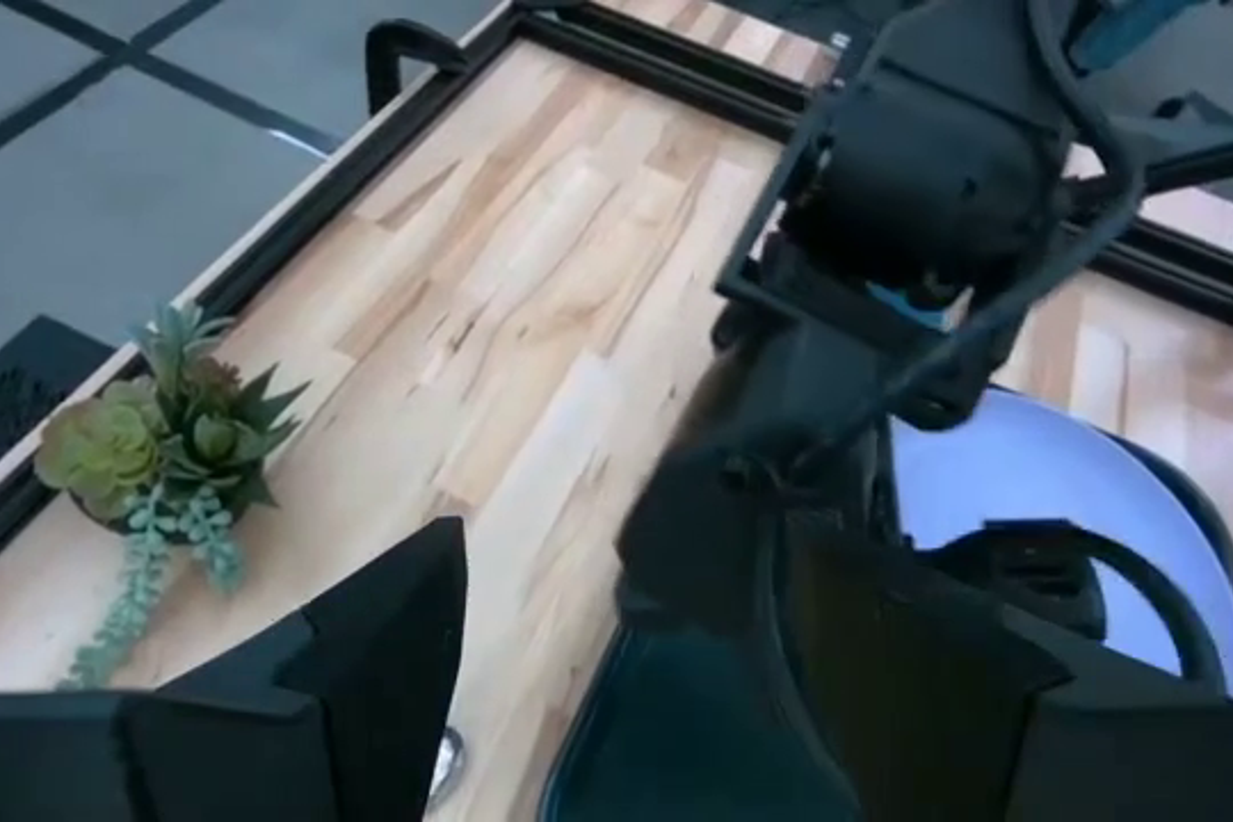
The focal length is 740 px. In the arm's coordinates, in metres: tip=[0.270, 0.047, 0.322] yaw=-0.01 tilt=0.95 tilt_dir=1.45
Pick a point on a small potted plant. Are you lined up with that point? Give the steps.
Small potted plant: pixel (154, 448)
Spot straight below the gripper: (486, 811)
Error right in the image ≈ -0.186 m
Error up in the image ≈ 0.157 m
Image right, in the arm's axes = (cos(yaw), sin(yaw)) = (cos(-0.01), sin(-0.01)) = (1.000, -0.010)
Image up, in the arm's axes = (-sin(yaw), cos(yaw)) = (0.010, 1.000)
Move = error right · image right + error up · image up = -0.186 · (1.000, -0.010) + 0.157 · (0.010, 1.000) = (-0.184, 0.159) m
Target = tip + move = (0.270, 0.047) + (-0.184, 0.159) = (0.086, 0.206) m
Length of the move = √((-0.184)² + 0.159²) = 0.243 m
Lined up (within 0.02 m)? 0.243 ≥ 0.02, so no
